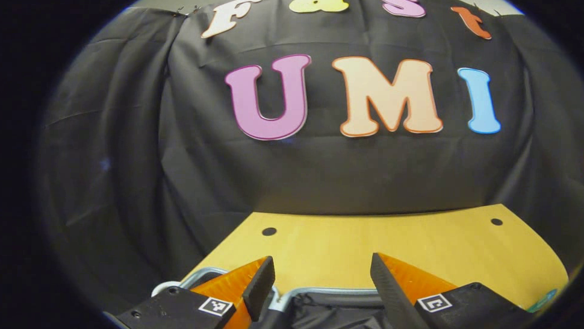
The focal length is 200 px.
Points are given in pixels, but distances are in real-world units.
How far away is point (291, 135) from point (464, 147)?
608 millimetres

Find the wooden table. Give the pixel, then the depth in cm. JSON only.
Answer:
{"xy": [392, 245], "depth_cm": 44.5}

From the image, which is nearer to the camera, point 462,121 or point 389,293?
point 389,293

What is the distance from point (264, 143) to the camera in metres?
0.648

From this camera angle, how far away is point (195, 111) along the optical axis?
2.241ft

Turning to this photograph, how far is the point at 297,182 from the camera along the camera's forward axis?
661 millimetres

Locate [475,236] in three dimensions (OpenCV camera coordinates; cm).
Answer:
(56.1, 24.6, 34.8)

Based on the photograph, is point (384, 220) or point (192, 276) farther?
point (384, 220)

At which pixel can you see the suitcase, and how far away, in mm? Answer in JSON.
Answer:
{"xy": [326, 290], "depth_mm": 276}

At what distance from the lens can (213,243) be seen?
2.806 ft

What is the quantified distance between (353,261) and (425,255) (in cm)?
20.4

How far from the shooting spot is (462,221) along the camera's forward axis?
0.443 meters

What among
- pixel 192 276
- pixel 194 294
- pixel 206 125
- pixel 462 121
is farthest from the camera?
pixel 206 125

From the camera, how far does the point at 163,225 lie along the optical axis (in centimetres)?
73.0

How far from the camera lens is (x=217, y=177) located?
2.437 ft

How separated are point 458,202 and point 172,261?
4.317 feet

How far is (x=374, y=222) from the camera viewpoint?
58.1 cm

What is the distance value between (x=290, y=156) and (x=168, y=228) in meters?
0.713

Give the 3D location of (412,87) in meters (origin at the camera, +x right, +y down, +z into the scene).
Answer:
(0.362, -0.286, 0.470)
